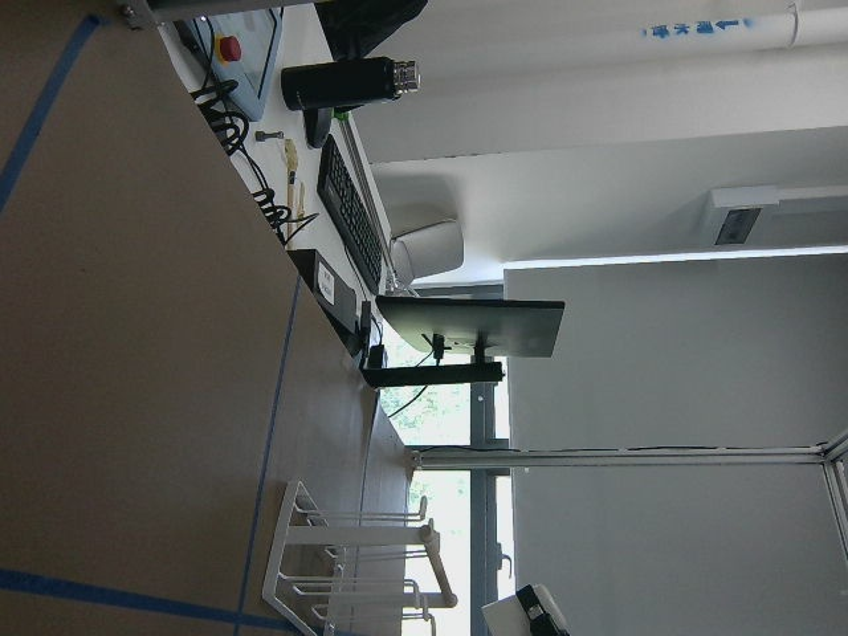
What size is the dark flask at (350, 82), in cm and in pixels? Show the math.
Real size ≈ 22.5 cm
Endpoints: (283, 90), (417, 76)
Size in pixels = √((417 − 283)² + (90 − 76)²) = 135 px
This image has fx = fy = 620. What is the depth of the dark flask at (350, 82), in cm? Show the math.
Distance from the camera = focal length × real size ÷ size in pixels = 620 × 22.5 ÷ 135 = 103.3 cm
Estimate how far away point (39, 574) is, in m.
0.35
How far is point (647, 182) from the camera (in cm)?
242.4
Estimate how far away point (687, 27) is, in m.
2.22
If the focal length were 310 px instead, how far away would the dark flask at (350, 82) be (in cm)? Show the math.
Distance from the camera = focal length × real size ÷ size in pixels = 310 × 22.5 ÷ 135 = 51.7 cm
